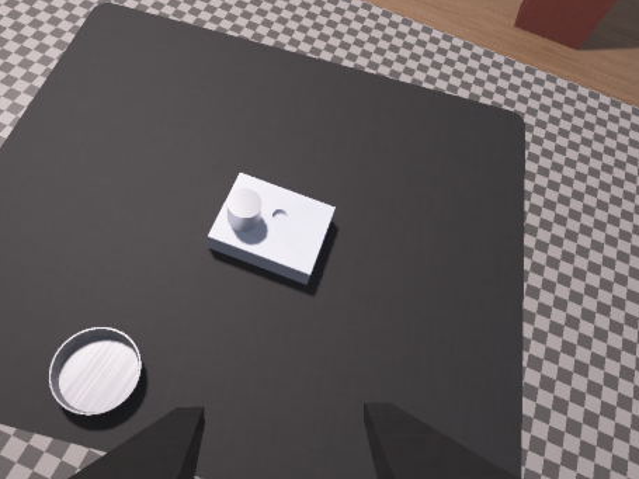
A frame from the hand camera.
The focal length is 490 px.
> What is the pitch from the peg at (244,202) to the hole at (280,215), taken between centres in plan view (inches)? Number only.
1.1
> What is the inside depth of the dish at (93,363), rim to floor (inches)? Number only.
0.4
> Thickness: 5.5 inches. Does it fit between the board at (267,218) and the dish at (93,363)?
No
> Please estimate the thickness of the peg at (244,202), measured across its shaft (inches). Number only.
1.0
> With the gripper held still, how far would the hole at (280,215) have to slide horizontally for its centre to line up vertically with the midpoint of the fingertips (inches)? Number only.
7.1
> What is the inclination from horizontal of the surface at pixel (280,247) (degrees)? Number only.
0
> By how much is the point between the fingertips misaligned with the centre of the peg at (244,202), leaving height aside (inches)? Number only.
7.0
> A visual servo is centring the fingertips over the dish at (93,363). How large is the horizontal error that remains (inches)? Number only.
4.6
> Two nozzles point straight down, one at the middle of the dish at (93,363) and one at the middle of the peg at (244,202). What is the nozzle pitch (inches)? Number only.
5.9
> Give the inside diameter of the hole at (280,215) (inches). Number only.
0.5
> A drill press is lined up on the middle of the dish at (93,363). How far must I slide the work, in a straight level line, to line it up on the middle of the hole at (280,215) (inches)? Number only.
6.7
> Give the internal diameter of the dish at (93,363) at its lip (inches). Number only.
2.2
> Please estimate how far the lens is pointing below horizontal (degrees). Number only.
60
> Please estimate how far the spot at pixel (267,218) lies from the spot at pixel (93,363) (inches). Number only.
6.4
